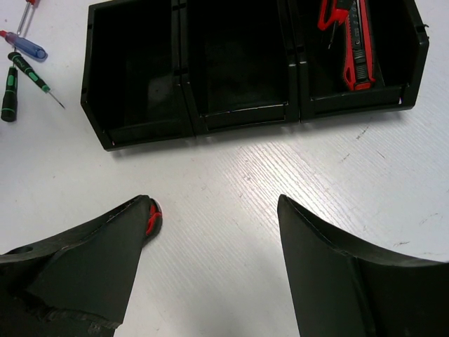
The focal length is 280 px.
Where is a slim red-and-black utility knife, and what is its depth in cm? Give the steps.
Position in the image: (359, 57)
Edge pixels: (346, 45), (372, 44)
Size in pixels = √((372 − 346)² + (45 − 44)²) = 26 px
Real size ≈ 2.8 cm
Distance = focal length × real size / size in pixels = 280 × 2.8 / 26 = 30.2 cm
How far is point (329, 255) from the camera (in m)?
0.079
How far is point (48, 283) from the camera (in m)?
0.065
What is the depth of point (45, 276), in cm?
6.4
